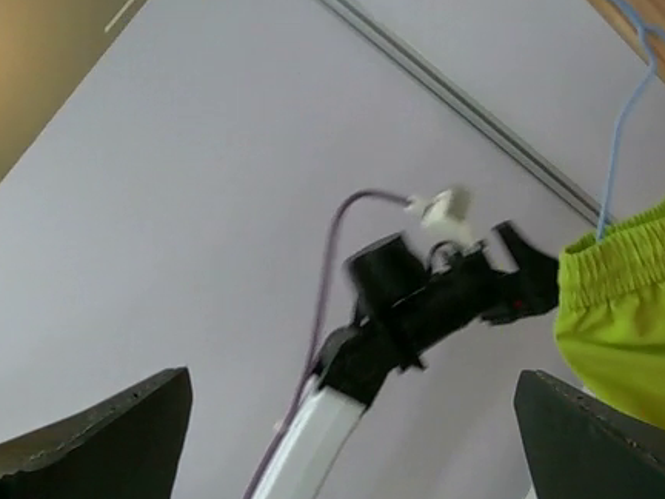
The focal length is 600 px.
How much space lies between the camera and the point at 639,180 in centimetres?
99.8

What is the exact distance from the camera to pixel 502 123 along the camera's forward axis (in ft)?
3.167

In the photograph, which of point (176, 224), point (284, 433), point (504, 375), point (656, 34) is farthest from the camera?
point (176, 224)

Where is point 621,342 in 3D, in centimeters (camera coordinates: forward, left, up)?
(41.5, -20.4, -6.5)

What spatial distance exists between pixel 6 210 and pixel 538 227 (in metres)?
0.782

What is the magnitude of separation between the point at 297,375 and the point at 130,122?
0.411 metres

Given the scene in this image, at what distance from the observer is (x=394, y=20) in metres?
0.905

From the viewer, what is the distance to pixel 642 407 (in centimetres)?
43.9

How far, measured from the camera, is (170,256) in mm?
809

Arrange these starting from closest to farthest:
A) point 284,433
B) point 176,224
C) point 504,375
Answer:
point 504,375
point 284,433
point 176,224

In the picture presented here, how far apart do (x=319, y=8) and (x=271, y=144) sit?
0.694 feet

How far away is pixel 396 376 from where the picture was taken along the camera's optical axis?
970mm

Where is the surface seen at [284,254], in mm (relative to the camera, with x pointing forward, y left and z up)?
(861, 70, -4)

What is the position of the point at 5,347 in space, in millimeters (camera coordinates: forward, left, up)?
(745, 403, -119)

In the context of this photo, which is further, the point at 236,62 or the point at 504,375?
the point at 236,62

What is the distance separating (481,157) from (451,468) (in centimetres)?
51.7

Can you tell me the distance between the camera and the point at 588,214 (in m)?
1.027

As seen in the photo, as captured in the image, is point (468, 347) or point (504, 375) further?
point (468, 347)

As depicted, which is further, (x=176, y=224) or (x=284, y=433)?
(x=176, y=224)

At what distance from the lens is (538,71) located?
2.988 feet

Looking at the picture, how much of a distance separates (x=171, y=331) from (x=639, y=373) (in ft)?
1.919

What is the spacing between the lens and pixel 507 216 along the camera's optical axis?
992mm

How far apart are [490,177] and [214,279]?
0.466 m
